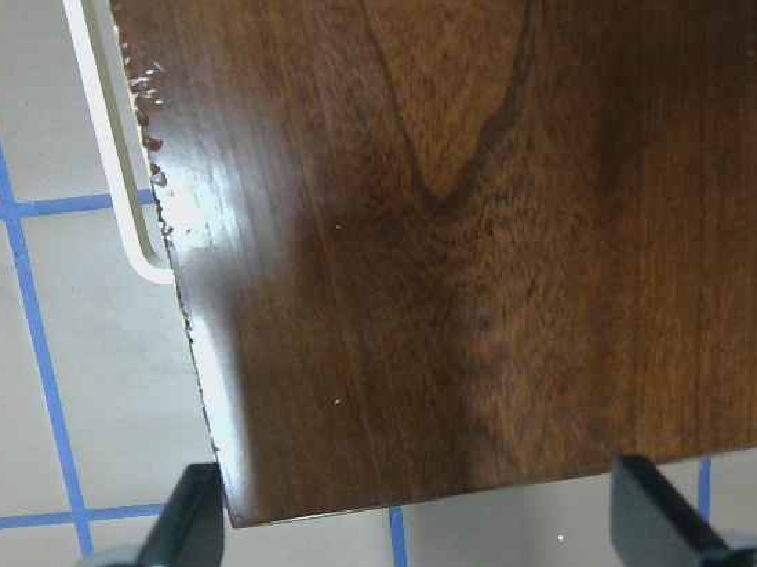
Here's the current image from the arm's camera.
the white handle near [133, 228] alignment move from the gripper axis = left: 114 millimeters; up: 50 millimeters
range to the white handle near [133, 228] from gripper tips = 178 millimeters
